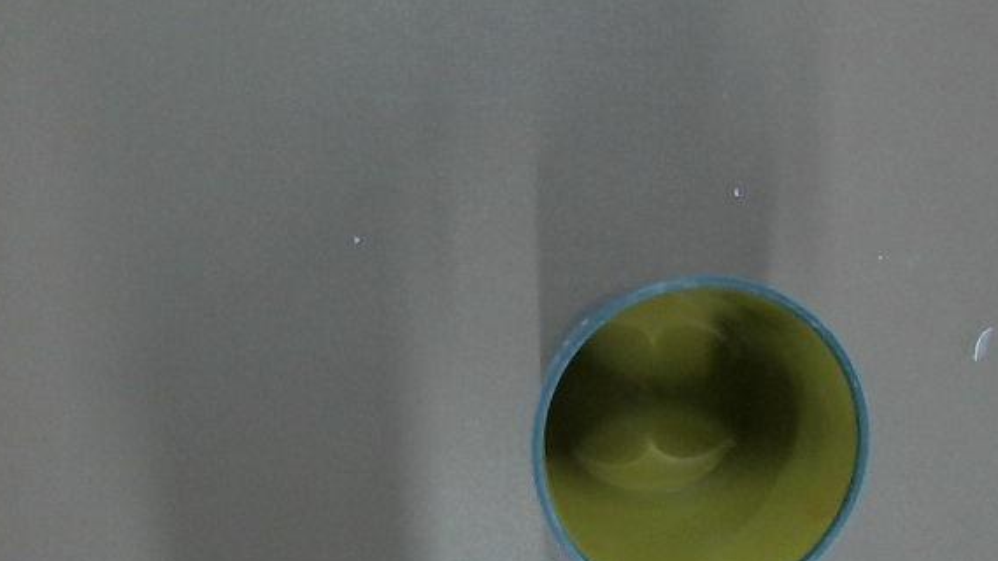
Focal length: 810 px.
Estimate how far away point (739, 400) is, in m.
0.293
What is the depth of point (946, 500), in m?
0.299
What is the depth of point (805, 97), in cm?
28.2
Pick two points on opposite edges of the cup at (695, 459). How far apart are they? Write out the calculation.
Physical size ≈ 8.3 cm
Edges: (547, 521), (861, 392)
Size in the image = √((861 − 547)² + (521 − 392)²) = 339 px
